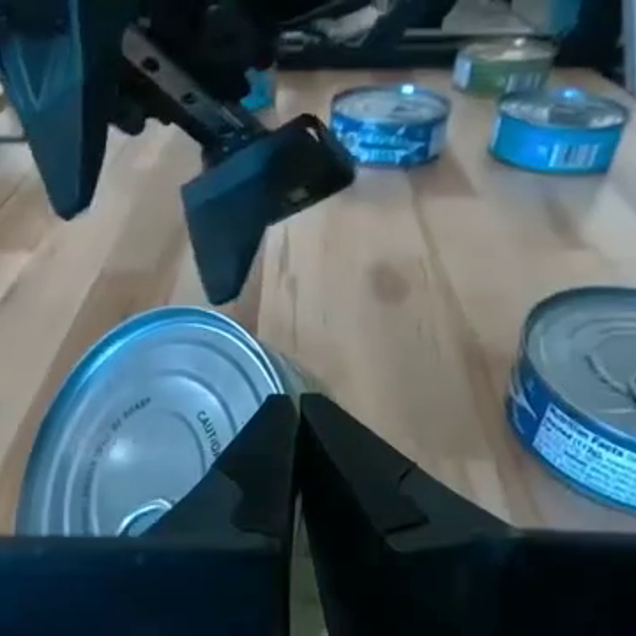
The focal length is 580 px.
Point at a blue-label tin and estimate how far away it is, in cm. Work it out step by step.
Location: (559, 126)
Endpoints: (497, 117), (618, 142)
Size in pixels = √((618 − 497)² + (142 − 117)²) = 124 px
Physical size ≈ 7.8 cm
Depth = focal length × physical size ÷ size in pixels = 580 × 7.8 ÷ 124 = 36.5 cm
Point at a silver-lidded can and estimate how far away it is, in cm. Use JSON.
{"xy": [166, 387], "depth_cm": 14.3}
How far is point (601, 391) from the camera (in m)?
0.186
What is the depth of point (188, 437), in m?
0.135
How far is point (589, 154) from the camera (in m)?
0.373
